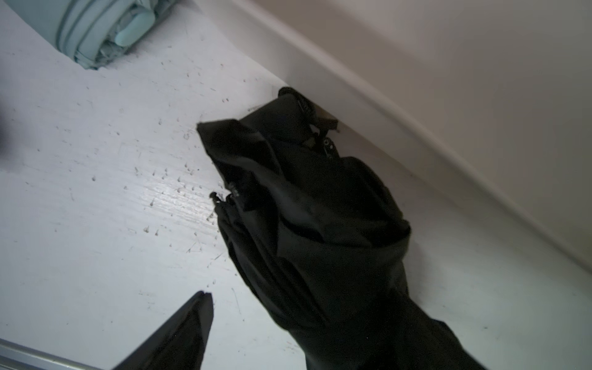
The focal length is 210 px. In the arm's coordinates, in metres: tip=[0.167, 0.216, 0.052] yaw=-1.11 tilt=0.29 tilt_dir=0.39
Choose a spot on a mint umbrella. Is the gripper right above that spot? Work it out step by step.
Mint umbrella: at (95, 28)
Where the gripper would land: (296, 251)
Gap right in the image ≈ -0.090 m
Gap up in the image ≈ 0.112 m
Image right, in the arm's axes = (cos(yaw), sin(yaw)) = (cos(-1.11), sin(-1.11)) = (0.445, -0.896)
Image up, in the arm's axes = (-sin(yaw), cos(yaw)) = (0.896, 0.445)
Move = gap right * image right + gap up * image up = -0.090 * (0.445, -0.896) + 0.112 * (0.896, 0.445) = (0.060, 0.130) m
Goal = tip + move = (0.167, 0.216) + (0.060, 0.130) = (0.227, 0.346) m
Length of the move = sqrt(0.060^2 + 0.130^2) = 0.143 m
Lined up (within 0.02 m)? 0.143 >= 0.02, so no
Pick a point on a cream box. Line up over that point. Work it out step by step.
Cream box: at (449, 95)
Where the gripper would land: (296, 251)
Gap right in the image ≈ 0.090 m
Gap up in the image ≈ 0.094 m
Image right, in the arm's axes = (cos(yaw), sin(yaw)) = (cos(-1.11), sin(-1.11)) = (0.445, -0.896)
Image up, in the arm's axes = (-sin(yaw), cos(yaw)) = (0.896, 0.445)
Move = gap right * image right + gap up * image up = 0.090 * (0.445, -0.896) + 0.094 * (0.896, 0.445) = (0.124, -0.039) m
Goal = tip + move = (0.167, 0.216) + (0.124, -0.039) = (0.291, 0.177) m
Length of the move = sqrt(0.124^2 + (-0.039)^2) = 0.130 m
Lined up to begin with (within 0.02 m)? 0.130 >= 0.02, so no
